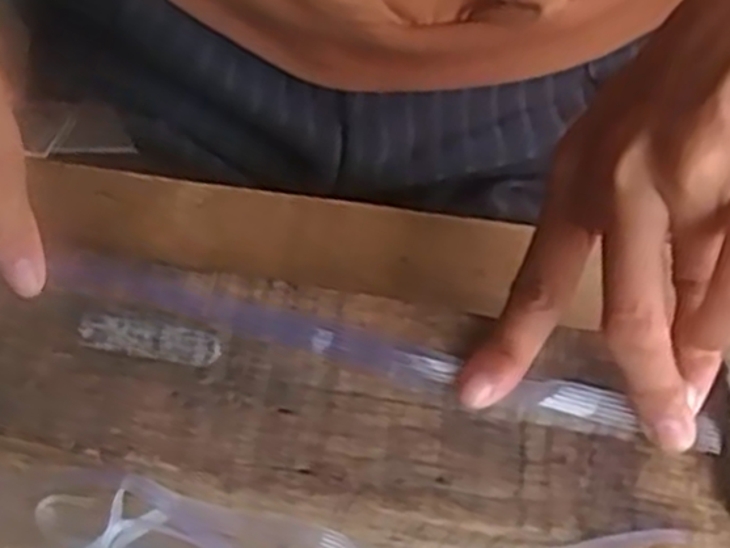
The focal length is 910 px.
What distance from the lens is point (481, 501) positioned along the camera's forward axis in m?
0.273

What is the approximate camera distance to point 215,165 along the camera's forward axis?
0.426 m

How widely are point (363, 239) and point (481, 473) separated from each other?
11.2 cm

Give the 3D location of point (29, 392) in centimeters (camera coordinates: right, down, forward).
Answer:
(-10.3, 3.6, 26.7)

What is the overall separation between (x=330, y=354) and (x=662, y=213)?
10.1 centimetres

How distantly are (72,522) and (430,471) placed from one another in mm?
126

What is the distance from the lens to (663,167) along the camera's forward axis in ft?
0.821

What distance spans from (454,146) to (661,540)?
0.209 metres

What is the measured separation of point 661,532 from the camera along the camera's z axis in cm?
27.2

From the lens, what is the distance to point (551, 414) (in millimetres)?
286

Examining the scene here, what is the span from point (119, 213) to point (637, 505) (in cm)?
20.5

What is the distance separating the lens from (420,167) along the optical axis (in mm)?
426

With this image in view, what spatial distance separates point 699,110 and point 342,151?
198 mm

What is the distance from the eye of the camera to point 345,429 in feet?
0.907

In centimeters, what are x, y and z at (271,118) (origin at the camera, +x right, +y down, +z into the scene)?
(-4.4, -7.2, 41.2)

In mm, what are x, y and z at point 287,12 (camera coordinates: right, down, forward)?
(-36, -118, 400)

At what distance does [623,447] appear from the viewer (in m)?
0.285

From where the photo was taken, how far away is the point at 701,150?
244mm
